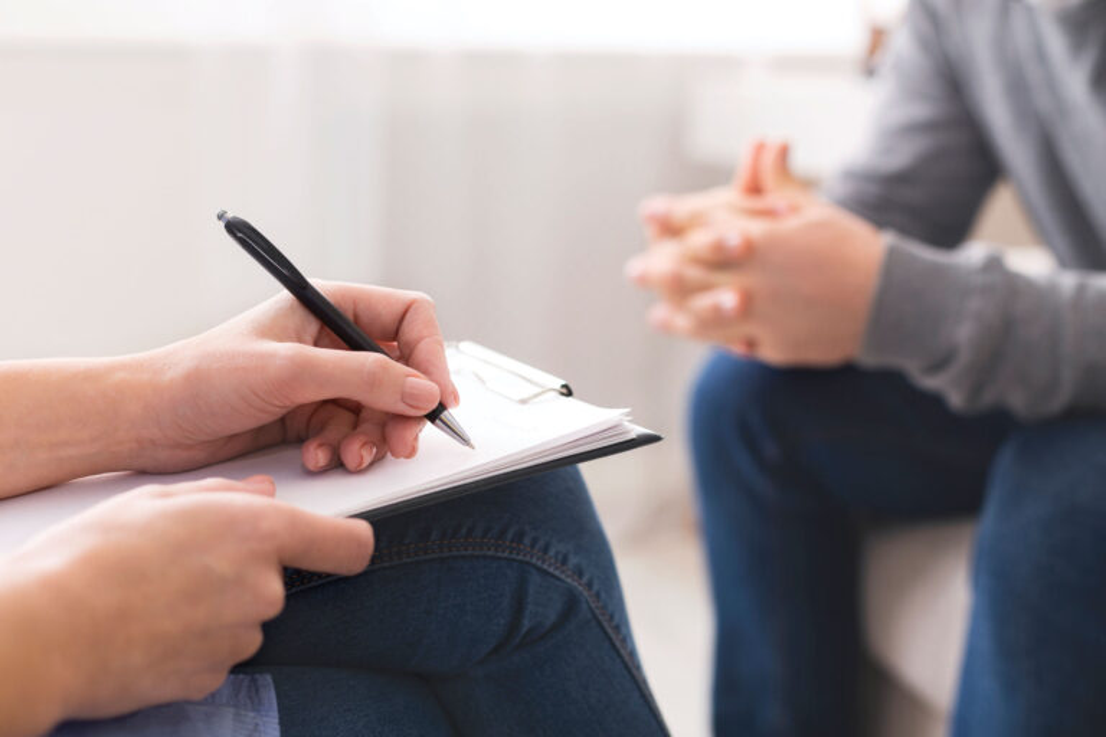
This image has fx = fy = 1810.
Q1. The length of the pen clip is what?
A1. 3.8 centimetres

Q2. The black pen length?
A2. 13.1 centimetres

